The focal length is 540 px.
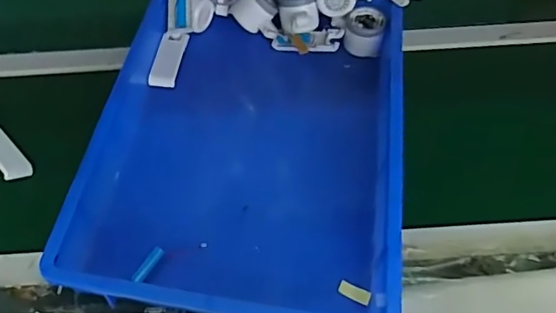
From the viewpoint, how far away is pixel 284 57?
81.1 cm

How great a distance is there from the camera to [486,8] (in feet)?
3.263

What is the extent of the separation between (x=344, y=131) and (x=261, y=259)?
0.212 metres

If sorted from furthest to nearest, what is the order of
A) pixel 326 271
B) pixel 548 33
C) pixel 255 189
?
pixel 548 33
pixel 255 189
pixel 326 271

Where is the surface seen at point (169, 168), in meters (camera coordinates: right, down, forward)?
(-0.141, 0.015, 0.692)

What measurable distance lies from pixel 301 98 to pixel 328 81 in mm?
50

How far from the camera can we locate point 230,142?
0.723m

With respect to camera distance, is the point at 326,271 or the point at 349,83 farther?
the point at 349,83

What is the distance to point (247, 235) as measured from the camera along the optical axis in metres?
0.648

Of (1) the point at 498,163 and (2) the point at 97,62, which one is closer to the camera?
(1) the point at 498,163

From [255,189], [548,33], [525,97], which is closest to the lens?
[255,189]

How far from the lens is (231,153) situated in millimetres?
712

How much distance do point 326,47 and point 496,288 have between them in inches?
15.51

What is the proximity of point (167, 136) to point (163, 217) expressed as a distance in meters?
0.121

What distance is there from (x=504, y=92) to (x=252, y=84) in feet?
1.133

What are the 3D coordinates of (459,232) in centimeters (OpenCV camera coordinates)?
(21.5, 9.0, 66.8)

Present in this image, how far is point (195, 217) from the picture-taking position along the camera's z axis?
0.655 metres

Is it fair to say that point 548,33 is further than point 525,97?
Yes

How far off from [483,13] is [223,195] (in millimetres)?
614

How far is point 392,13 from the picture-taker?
0.787m

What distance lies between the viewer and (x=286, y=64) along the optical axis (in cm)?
80.2

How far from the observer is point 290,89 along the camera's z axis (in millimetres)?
775

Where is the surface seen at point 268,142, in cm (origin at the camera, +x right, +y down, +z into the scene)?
(-1.3, -1.9, 72.4)
